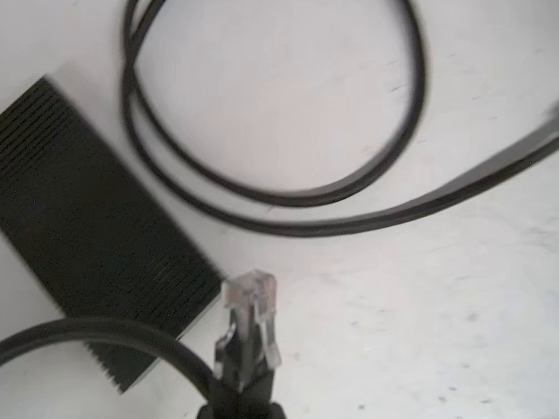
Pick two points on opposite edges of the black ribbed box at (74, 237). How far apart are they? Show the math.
Actual span: about 6.5 cm
Edges: (33, 274), (139, 181)
Apparent span = sqrt((139 - 33)^2 + (274 - 181)^2) = 141 px
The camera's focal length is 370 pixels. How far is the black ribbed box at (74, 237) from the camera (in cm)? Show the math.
Depth = focal length * actual span / apparent span = 370 * 6.5 / 141 = 17.1 cm
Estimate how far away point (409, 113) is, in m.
0.21
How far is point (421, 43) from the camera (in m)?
0.21
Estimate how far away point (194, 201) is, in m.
0.20
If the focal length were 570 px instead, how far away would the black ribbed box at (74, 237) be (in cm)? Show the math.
Depth = focal length * actual span / apparent span = 570 * 6.5 / 141 = 26.3 cm
